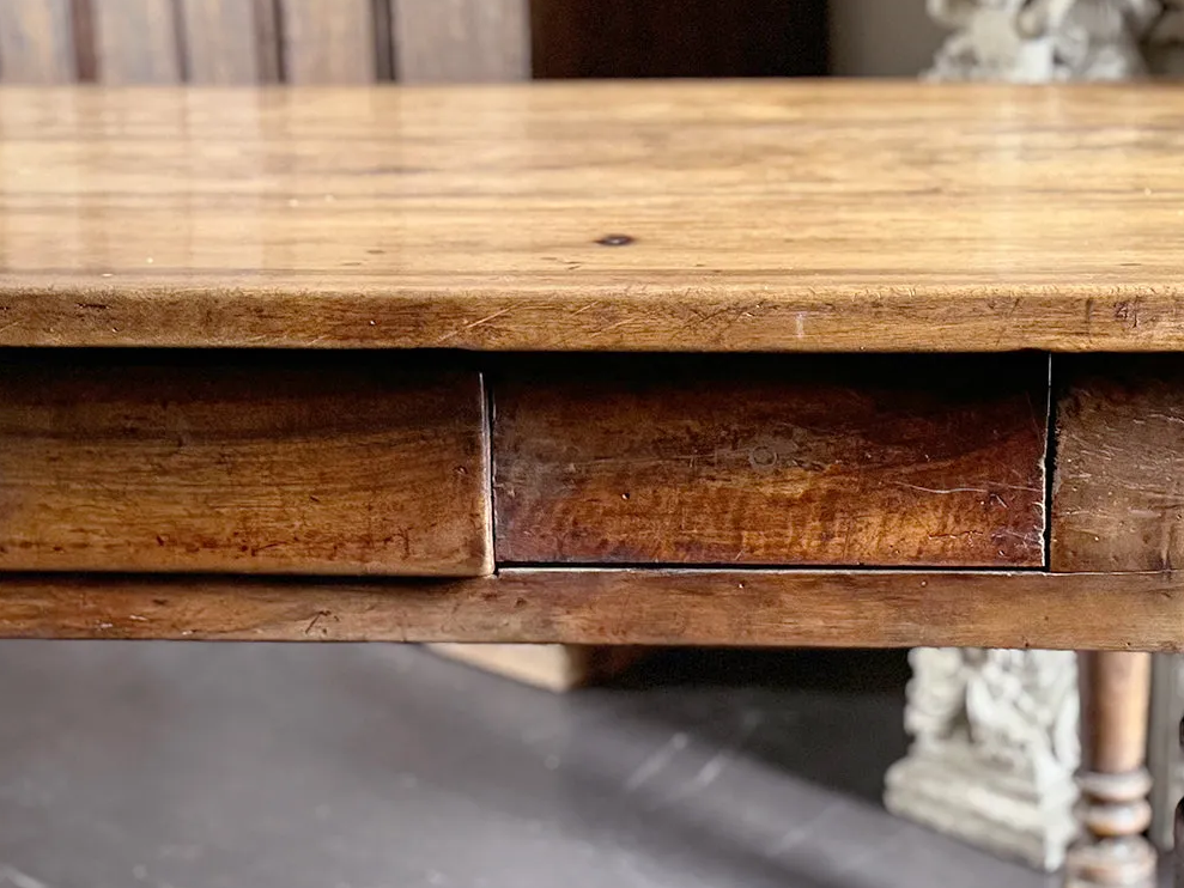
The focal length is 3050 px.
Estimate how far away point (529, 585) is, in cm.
131.7
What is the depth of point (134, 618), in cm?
134.3
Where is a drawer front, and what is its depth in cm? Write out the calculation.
Position in the image: (772, 463)
Edges: (496, 463), (1044, 463)
Apparent span = 1044 - 496 = 548 px
Actual span ≈ 23.1 cm
Distance from the camera = focal length · actual span / apparent span = 3050 · 23.1 / 548 = 128.6 cm
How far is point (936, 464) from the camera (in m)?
1.279
